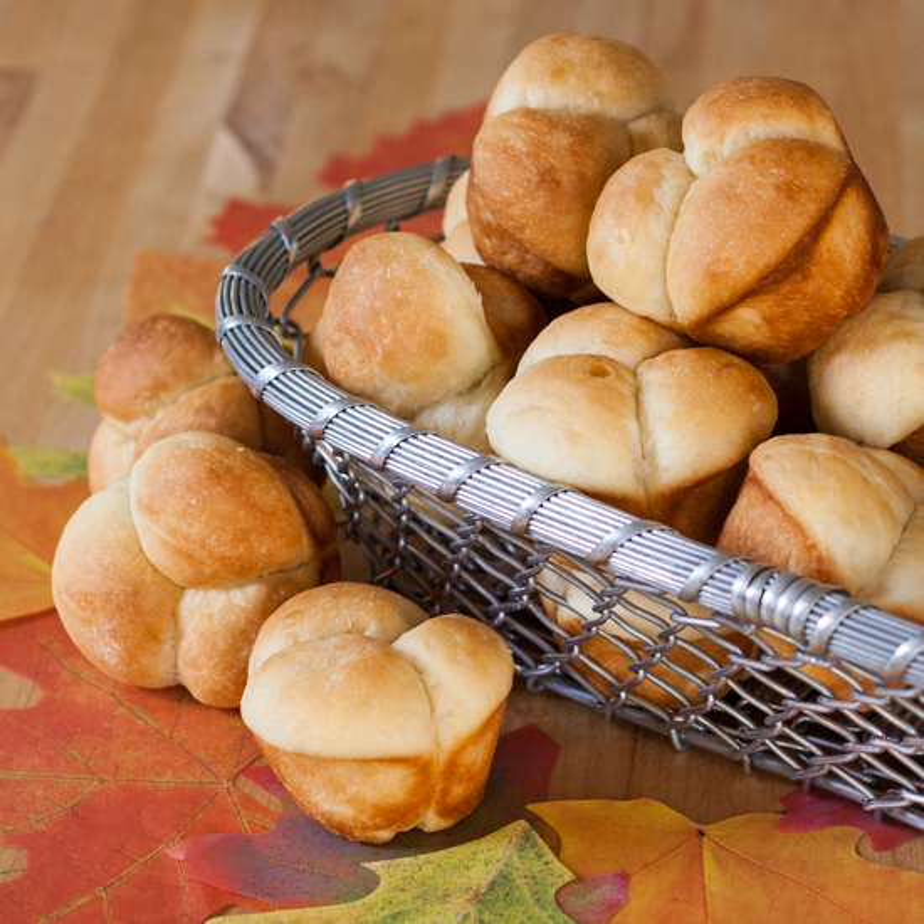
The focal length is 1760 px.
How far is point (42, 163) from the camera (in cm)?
66.5
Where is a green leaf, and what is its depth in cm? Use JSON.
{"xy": [49, 462], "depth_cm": 52.3}
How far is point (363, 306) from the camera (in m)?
0.43
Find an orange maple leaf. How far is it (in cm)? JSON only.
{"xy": [199, 289], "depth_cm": 59.6}
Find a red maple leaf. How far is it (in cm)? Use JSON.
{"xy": [338, 857], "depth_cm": 40.0}
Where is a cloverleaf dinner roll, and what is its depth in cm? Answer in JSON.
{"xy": [743, 225], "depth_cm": 39.8}
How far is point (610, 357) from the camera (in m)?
0.41
